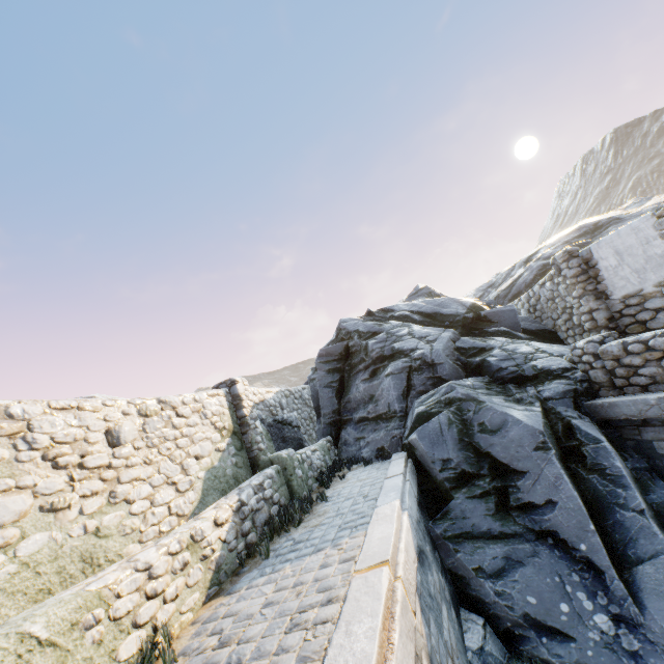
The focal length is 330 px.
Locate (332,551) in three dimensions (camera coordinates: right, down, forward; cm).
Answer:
(1, 278, 421)

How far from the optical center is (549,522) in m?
5.82

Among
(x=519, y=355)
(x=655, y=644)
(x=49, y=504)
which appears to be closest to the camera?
(x=49, y=504)

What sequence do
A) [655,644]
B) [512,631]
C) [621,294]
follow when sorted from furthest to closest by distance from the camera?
[621,294] → [512,631] → [655,644]

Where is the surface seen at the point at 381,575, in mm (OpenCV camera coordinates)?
(443, 2187, 2984)

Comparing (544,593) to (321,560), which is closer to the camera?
(321,560)

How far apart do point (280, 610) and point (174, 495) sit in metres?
2.88

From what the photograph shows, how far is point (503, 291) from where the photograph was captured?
1738 cm

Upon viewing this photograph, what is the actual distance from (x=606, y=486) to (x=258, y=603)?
19.6 ft

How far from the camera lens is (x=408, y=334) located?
9.99m

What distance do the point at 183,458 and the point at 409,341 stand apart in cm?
640

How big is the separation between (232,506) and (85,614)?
97.7 inches

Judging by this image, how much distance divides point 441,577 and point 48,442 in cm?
617

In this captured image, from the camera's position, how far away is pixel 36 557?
341cm

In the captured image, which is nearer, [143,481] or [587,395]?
[143,481]

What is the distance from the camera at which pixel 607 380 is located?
6.62m

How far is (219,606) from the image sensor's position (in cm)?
386

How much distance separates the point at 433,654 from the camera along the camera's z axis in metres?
3.33

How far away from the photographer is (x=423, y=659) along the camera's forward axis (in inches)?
118

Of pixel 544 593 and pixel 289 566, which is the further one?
pixel 544 593

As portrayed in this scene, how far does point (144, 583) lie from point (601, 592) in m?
6.58

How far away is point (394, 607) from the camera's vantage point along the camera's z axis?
8.89 ft

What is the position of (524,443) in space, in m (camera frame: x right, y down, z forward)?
(3.67, 2.13, 6.34)
